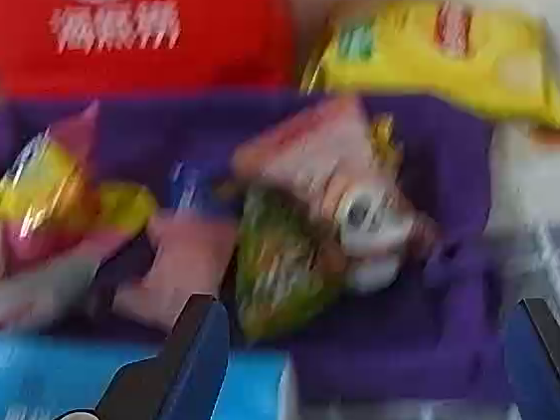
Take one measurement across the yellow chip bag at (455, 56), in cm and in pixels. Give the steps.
Actual size ≈ 17.0 cm
Edge pixels: (326, 37), (552, 72)
Size in pixels = √((552 − 326)² + (72 − 37)²) = 229 px
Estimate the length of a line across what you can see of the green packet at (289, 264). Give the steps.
Actual size ≈ 5.2 cm
Edge pixels: (237, 264), (338, 264)
Size in pixels = 338 − 237 = 101 px
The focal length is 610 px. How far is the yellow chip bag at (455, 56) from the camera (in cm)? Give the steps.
Distance from the camera = focal length × actual size ÷ size in pixels = 610 × 17.0 ÷ 229 = 45.3 cm
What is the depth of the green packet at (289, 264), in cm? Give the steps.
Distance from the camera = focal length × actual size ÷ size in pixels = 610 × 5.2 ÷ 101 = 31.4 cm
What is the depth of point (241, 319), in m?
0.30
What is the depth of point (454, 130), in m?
0.39
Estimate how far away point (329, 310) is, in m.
0.31
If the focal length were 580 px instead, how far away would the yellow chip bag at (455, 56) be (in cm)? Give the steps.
Distance from the camera = focal length × actual size ÷ size in pixels = 580 × 17.0 ÷ 229 = 43.1 cm
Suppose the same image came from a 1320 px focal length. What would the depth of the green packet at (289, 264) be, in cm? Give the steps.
Distance from the camera = focal length × actual size ÷ size in pixels = 1320 × 5.2 ÷ 101 = 68.0 cm
